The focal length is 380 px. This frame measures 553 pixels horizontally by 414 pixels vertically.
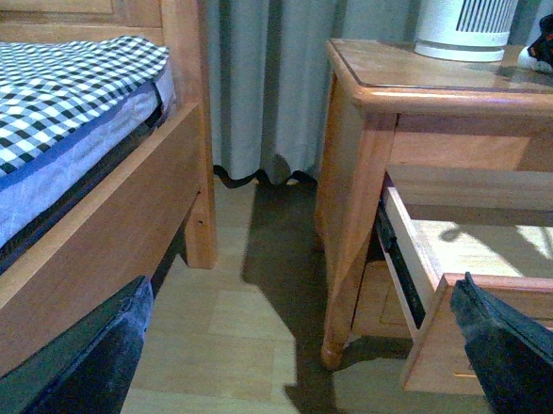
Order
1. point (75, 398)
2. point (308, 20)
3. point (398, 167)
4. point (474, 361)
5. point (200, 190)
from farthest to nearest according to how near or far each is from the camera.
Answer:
1. point (308, 20)
2. point (200, 190)
3. point (398, 167)
4. point (474, 361)
5. point (75, 398)

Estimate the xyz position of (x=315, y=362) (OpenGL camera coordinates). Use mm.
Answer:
(67, -271, -650)

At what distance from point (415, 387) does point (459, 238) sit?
0.693 feet

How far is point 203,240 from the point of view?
799 millimetres

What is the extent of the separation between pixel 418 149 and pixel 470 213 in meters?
0.153

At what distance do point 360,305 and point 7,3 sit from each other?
722 millimetres

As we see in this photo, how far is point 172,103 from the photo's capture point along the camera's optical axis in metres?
0.579

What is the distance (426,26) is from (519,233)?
1.074 feet

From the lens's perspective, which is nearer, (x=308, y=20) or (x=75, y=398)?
(x=75, y=398)

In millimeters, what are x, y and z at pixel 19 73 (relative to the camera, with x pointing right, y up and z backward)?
(-269, 140, -385)

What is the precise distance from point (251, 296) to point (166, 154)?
0.387m

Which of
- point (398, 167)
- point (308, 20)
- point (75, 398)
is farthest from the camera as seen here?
point (308, 20)

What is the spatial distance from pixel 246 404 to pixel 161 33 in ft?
1.958

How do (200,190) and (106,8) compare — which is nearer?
(106,8)

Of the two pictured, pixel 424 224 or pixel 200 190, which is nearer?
pixel 424 224

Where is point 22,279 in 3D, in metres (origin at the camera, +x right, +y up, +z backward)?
(-0.169, -0.048, -0.242)

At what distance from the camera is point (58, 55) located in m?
0.463

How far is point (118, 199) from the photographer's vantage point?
1.210ft

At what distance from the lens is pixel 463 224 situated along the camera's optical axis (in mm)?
484

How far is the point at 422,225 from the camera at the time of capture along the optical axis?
480mm

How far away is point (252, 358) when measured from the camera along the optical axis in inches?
25.57

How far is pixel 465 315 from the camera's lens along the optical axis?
0.096m

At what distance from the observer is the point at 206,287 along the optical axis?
2.597 ft
